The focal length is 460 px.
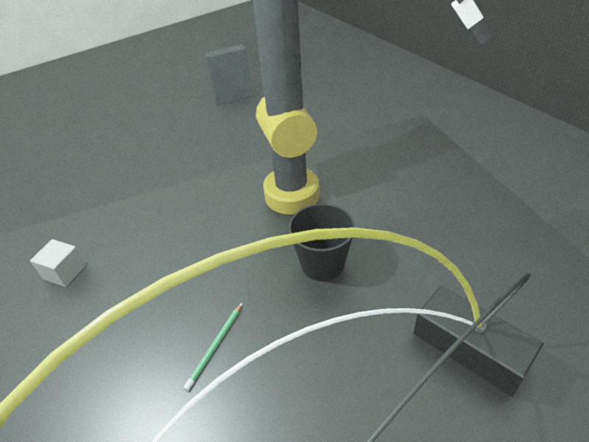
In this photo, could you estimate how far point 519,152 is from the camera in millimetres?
2296

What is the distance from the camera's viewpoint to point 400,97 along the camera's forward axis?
274.1 cm

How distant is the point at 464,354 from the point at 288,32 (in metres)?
0.436

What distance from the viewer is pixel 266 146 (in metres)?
2.472

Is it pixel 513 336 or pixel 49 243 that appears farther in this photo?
pixel 49 243

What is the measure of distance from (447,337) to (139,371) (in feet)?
1.226

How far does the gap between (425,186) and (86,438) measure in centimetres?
60.6

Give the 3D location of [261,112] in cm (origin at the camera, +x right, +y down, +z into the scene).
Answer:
(-4.8, -15.9, 67.6)

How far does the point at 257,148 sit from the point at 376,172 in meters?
1.707

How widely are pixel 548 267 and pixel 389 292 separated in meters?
0.227

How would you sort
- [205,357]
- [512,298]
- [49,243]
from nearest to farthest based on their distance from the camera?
[205,357] < [512,298] < [49,243]

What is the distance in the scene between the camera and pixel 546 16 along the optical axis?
90.37 inches

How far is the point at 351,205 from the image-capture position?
2.490ft

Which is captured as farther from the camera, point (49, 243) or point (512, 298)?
point (49, 243)

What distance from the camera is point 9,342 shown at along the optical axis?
0.611 m

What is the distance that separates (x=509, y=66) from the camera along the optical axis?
8.475ft

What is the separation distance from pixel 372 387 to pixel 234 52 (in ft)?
7.970

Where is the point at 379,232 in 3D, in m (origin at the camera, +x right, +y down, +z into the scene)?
(0.061, 0.008, 0.332)

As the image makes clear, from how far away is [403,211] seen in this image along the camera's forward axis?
0.742m

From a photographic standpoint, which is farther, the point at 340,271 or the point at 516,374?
the point at 340,271

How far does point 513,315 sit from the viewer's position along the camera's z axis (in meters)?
0.593

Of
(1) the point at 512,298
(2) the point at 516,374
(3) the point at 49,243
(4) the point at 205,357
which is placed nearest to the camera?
(2) the point at 516,374

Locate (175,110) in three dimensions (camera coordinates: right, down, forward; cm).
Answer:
(-71.9, -66.6, 279.4)
